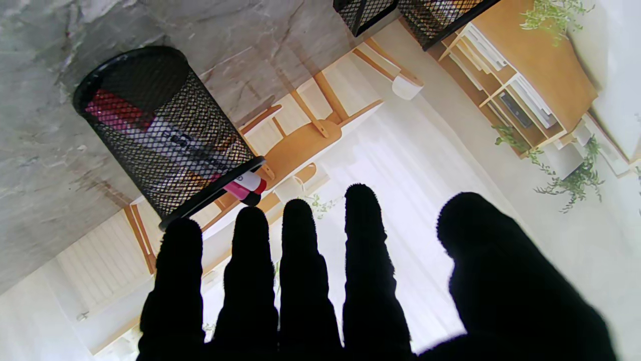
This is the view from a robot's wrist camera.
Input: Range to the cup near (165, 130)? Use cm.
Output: 17.9 cm
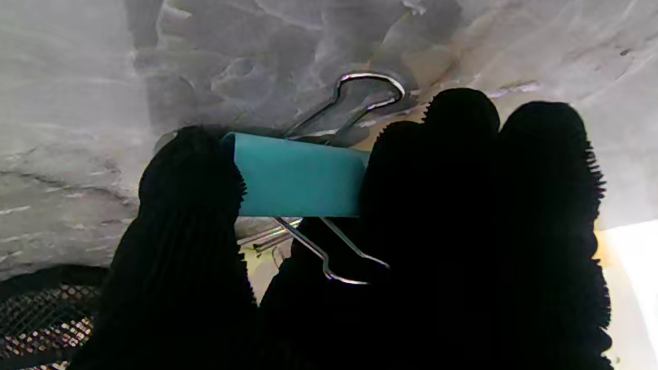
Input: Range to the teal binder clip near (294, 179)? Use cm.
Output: 11.0 cm
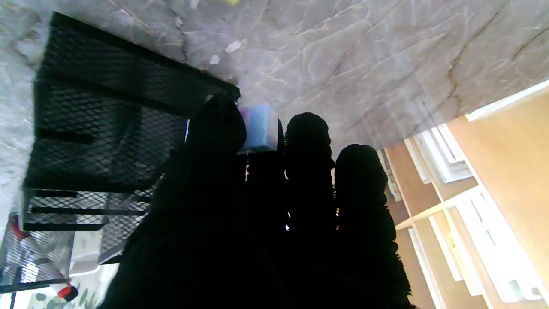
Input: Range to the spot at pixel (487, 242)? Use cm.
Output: 22.7 cm
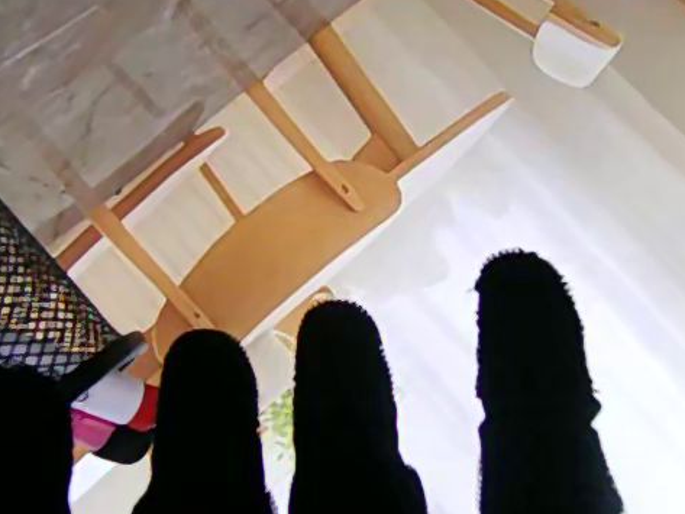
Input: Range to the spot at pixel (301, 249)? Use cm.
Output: 47.5 cm
